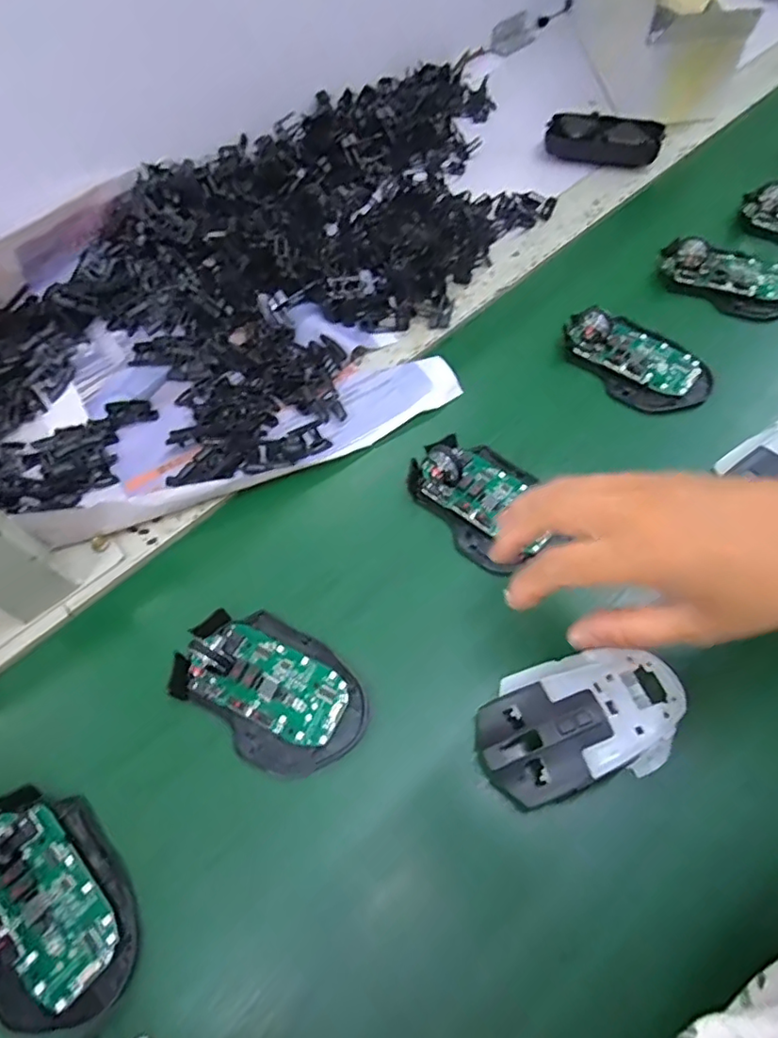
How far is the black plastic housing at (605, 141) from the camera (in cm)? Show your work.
Edge pixels: (544, 132), (661, 147)
True size: about 11.6 cm
Size in pixels = sqrt((661 - 544)^2 + (147 - 132)^2) = 118 px
Focal length: about 570 px
Distance = focal length * true size / size in pixels = 570 * 11.6 / 118 = 56.0 cm
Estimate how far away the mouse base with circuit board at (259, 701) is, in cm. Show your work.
Edge pixels: (195, 626), (345, 754)
True size: about 11.2 cm
Size in pixels = sqrt((345 - 195)^2 + (754 - 626)^2) = 197 px
Distance = focal length * true size / size in pixels = 570 * 11.2 / 197 = 32.4 cm
